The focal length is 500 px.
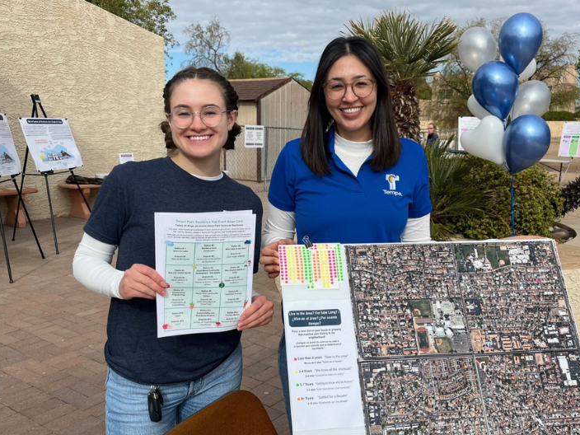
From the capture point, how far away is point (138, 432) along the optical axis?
5.70 feet

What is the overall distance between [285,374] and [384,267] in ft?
2.16

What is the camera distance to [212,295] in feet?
5.57

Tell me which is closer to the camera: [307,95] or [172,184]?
[172,184]

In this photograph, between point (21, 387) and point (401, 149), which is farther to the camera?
point (21, 387)

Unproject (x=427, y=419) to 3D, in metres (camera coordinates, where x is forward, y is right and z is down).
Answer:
(1.60, 0.44, 0.64)

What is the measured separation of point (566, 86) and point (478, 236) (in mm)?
33842

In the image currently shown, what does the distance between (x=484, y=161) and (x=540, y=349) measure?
5.25 metres

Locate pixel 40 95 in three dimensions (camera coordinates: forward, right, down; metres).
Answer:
(10.58, -5.22, -2.56)

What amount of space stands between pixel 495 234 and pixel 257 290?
2.97 m

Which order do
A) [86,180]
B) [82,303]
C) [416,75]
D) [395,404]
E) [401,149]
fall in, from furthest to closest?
[86,180], [416,75], [82,303], [401,149], [395,404]

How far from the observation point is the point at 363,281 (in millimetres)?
1759

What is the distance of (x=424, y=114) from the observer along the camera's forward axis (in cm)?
3737

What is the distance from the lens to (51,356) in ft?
14.8

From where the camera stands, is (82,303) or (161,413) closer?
(161,413)

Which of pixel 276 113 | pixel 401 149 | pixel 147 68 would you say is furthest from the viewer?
pixel 276 113

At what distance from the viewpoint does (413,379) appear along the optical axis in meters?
1.64

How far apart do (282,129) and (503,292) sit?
1858 cm

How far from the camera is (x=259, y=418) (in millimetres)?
1726

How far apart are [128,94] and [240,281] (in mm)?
12067

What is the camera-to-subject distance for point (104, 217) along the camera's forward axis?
5.57 ft

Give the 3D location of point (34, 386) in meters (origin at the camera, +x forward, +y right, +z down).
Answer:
(3.97, -2.01, 1.33)

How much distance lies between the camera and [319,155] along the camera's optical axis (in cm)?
211
